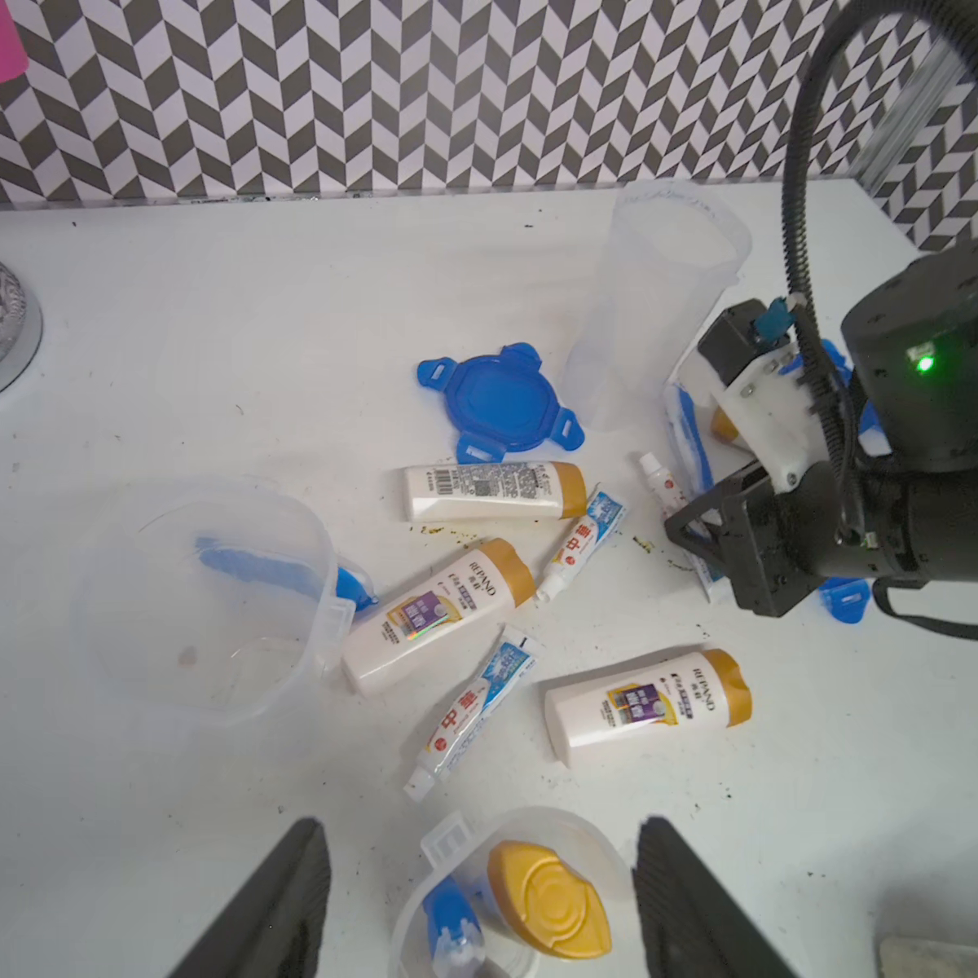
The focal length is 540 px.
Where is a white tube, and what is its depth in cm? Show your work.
Location: (508, 663)
Edges: (414, 798), (526, 636)
Apparent size = sqrt((526 - 414)**2 + (798 - 636)**2) = 197 px
Physical size ~ 10.4 cm
Distance = focal length * physical size / apparent size = 540 * 10.4 / 197 = 28.5 cm
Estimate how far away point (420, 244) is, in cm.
49.7
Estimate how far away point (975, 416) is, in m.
0.180
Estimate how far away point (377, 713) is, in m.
0.302
